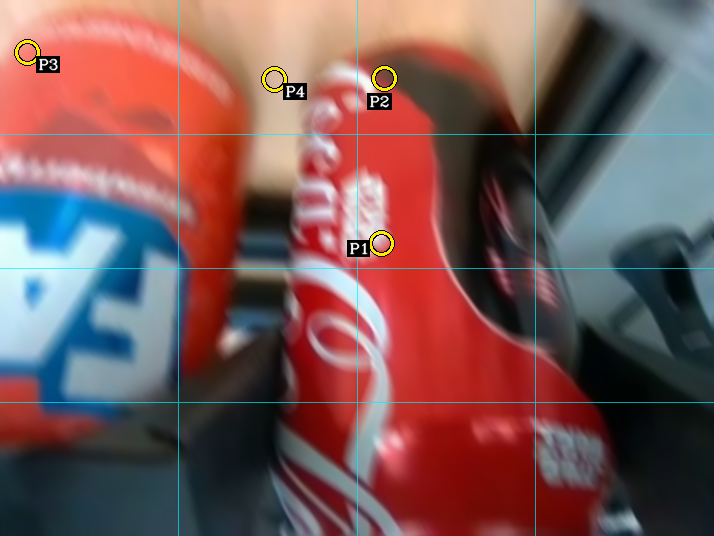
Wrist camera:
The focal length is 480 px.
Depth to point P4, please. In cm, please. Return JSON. {"estimate_cm": 14.4}
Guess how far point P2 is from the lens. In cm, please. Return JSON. {"estimate_cm": 10.6}
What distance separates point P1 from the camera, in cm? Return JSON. {"estimate_cm": 8.8}
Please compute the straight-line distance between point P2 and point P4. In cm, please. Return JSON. {"estimate_cm": 5.1}
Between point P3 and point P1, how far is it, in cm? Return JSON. {"estimate_cm": 8.7}
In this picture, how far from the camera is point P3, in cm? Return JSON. {"estimate_cm": 10.7}
